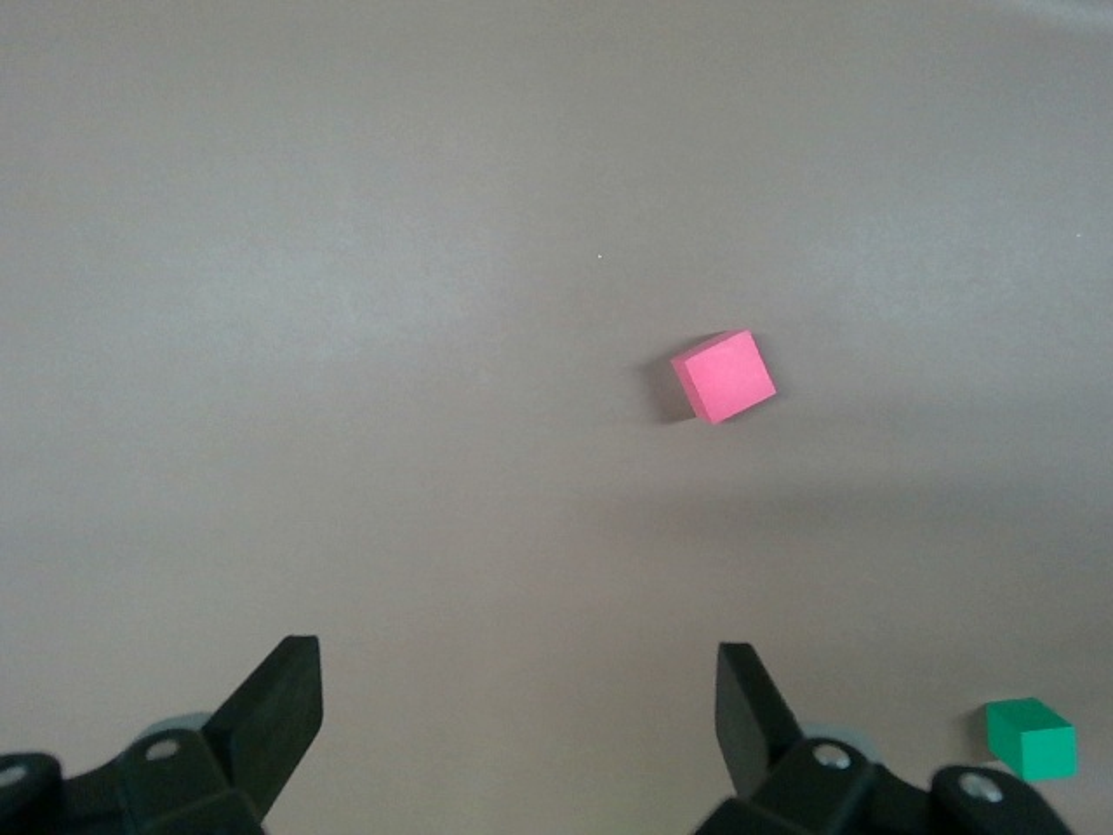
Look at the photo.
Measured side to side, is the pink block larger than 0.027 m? Yes
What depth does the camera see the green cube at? Maybe 0.609 m.
